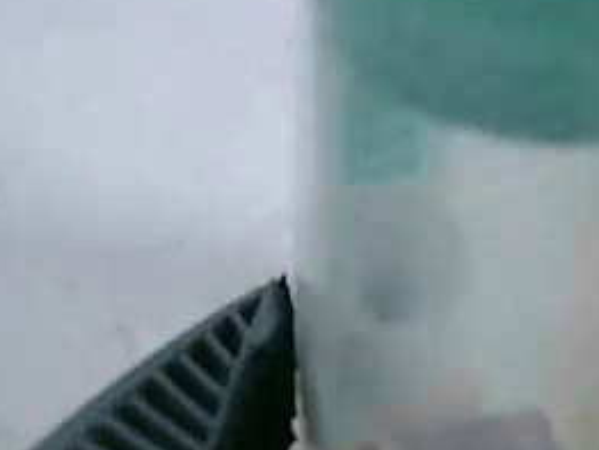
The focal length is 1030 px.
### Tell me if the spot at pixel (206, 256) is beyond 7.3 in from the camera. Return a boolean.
true

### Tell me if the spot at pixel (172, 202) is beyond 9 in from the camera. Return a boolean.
true

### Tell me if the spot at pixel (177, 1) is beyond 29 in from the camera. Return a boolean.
false

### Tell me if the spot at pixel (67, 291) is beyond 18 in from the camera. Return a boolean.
false

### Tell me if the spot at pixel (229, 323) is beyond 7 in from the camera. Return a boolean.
false

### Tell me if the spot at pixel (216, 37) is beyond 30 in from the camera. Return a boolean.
false

